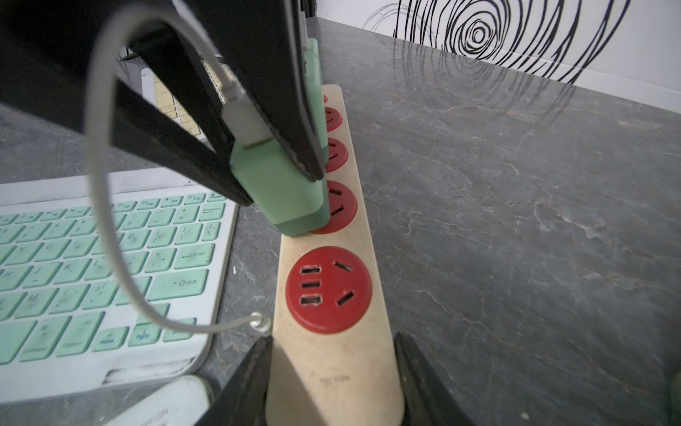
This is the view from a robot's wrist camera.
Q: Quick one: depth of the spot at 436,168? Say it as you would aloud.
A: Eight inches.
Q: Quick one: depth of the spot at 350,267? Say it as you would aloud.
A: Four inches.
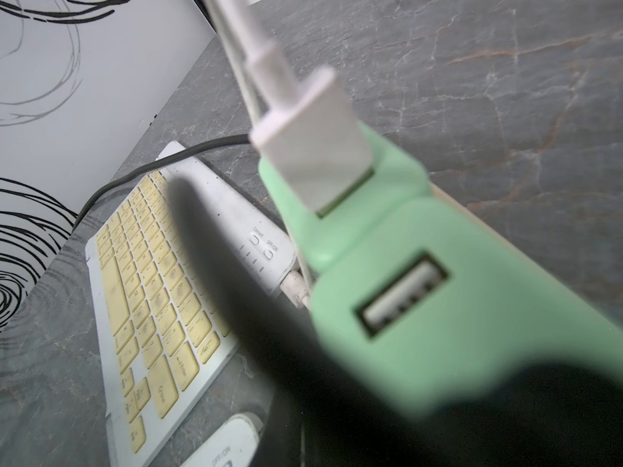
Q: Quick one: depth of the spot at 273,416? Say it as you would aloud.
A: Three inches.
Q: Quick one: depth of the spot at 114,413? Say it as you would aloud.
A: Six inches.
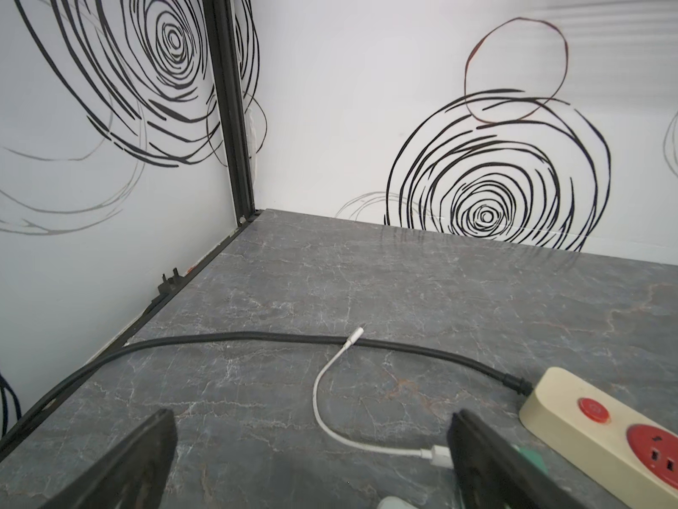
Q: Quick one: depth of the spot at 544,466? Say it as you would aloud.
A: Eight inches.
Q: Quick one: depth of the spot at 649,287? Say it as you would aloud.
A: Fifteen inches.
